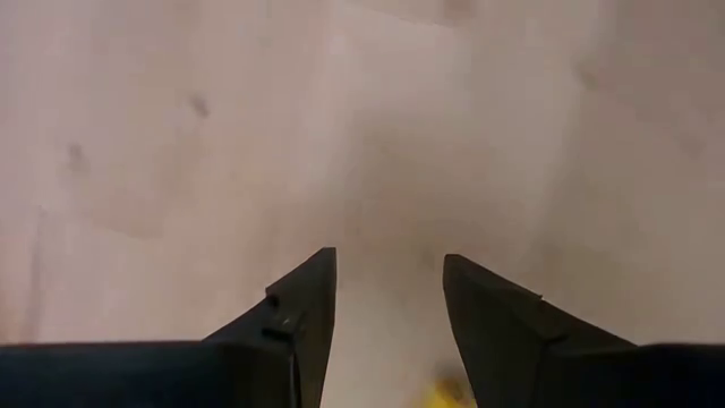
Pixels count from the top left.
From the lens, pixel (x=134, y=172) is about 137mm away.
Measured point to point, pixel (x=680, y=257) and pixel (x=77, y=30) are 235mm apart.
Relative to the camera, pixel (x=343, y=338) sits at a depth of 141mm.
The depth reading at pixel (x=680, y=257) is 133mm.
